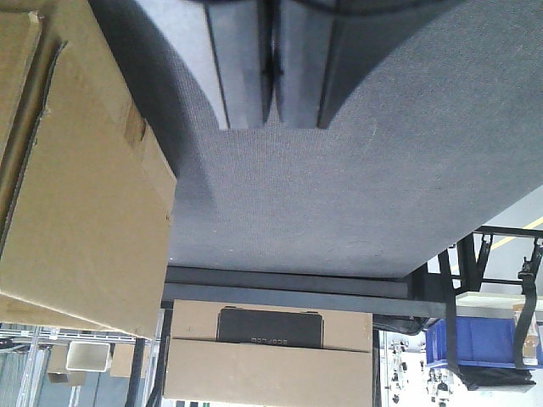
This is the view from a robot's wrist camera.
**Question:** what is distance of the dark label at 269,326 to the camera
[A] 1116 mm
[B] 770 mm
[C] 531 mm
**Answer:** [A] 1116 mm

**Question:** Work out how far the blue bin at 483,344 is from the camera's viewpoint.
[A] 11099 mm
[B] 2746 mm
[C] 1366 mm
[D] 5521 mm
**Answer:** [C] 1366 mm

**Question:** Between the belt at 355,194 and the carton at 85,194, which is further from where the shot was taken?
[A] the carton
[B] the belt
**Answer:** [B] the belt

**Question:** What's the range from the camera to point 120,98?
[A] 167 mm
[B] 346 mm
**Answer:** [B] 346 mm

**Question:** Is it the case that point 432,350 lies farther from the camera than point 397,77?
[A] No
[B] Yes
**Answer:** [B] Yes

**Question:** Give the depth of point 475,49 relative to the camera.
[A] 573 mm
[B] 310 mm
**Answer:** [B] 310 mm

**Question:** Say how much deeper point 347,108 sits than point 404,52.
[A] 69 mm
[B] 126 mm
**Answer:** [A] 69 mm

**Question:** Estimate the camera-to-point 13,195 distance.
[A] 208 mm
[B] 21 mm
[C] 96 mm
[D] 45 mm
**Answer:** [A] 208 mm

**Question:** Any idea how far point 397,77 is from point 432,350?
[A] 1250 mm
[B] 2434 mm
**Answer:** [A] 1250 mm

